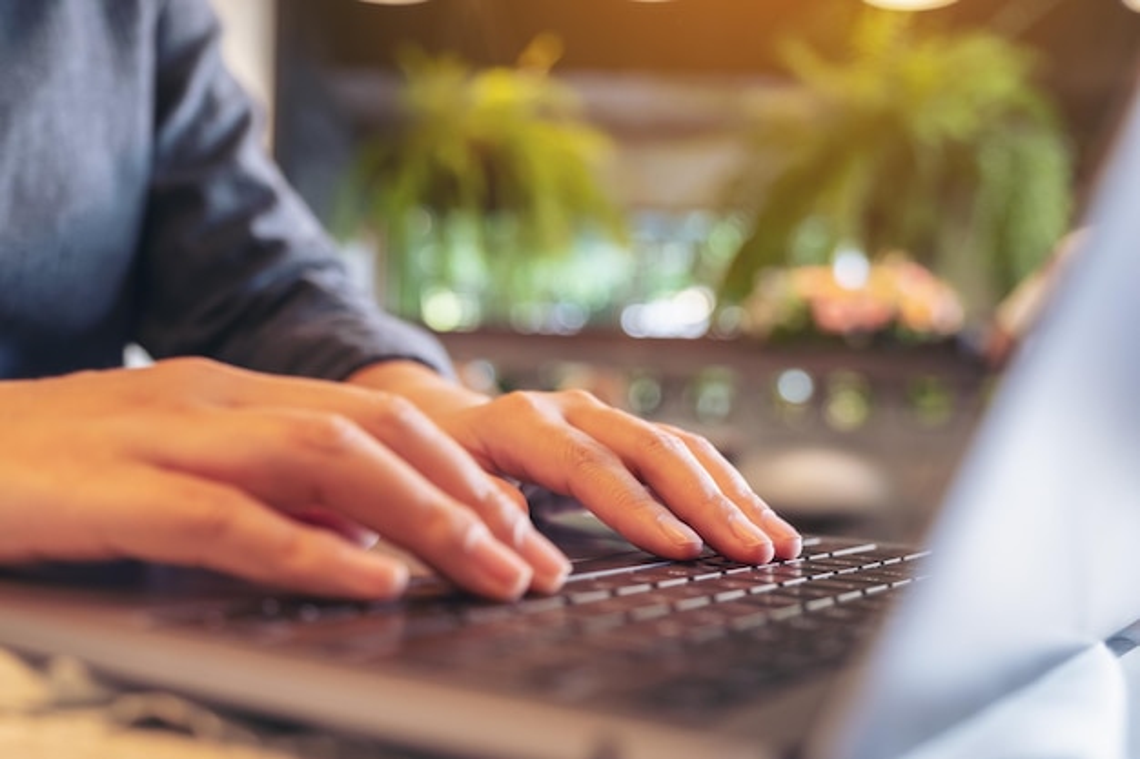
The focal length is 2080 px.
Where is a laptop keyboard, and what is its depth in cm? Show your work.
Pixel: (609, 630)
Endpoints: (161, 619), (920, 576)
Size in pixels = sqrt((920 - 161)^2 + (619 - 576)^2) = 760 px
Actual size: about 20.4 cm
Depth = focal length * actual size / size in pixels = 2080 * 20.4 / 760 = 55.8 cm
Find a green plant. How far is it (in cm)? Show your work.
Pixel: (907, 159)
Endpoints: (736, 181), (1068, 144)
Size in pixels = sqrt((1068 - 736)^2 + (181 - 144)^2) = 334 px
Actual size: about 57.6 cm
Depth = focal length * actual size / size in pixels = 2080 * 57.6 / 334 = 358.7 cm
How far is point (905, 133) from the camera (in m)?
3.521
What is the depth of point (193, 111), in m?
1.190
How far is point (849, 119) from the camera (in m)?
3.600
